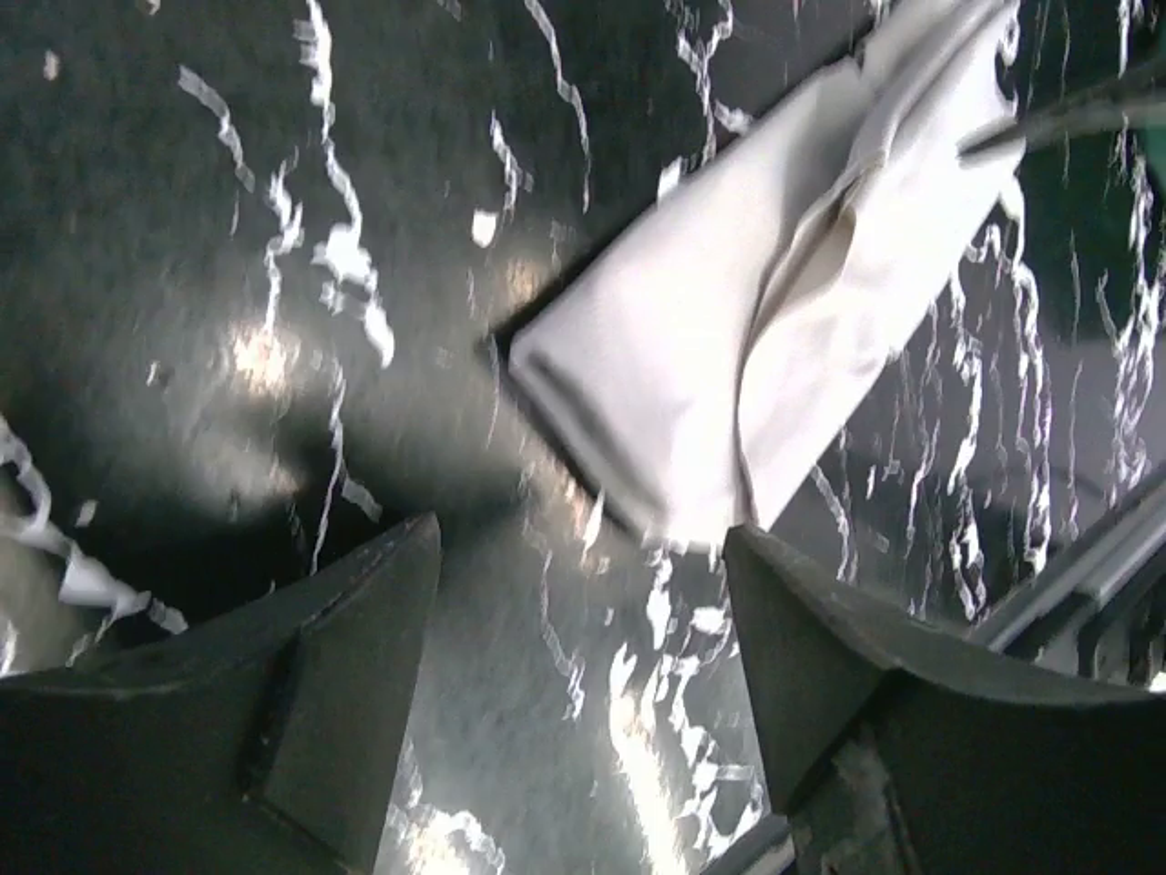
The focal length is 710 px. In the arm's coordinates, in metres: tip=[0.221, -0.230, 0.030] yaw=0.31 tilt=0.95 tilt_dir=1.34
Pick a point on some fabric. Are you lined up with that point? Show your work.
Fabric: pixel (711, 354)
Going straight down, the gripper lands at: (522, 518)
Error right in the image ≈ 0.057 m
Error up in the image ≈ 0.040 m
Image right, in the arm's axes = (cos(yaw), sin(yaw)) = (cos(0.31), sin(0.31)) = (0.952, 0.305)
Image up, in the arm's axes = (-sin(yaw), cos(yaw)) = (-0.305, 0.952)
Move = error right × image right + error up × image up = 0.057 × (0.952, 0.305) + 0.040 × (-0.305, 0.952) = (0.042, 0.055) m
Goal = tip + move = (0.221, -0.230) + (0.042, 0.055) = (0.263, -0.175) m
Length of the move = √(0.042² + 0.055²) = 0.069 m
Lined up (within 0.02 m)? 0.069 ≥ 0.02, so no
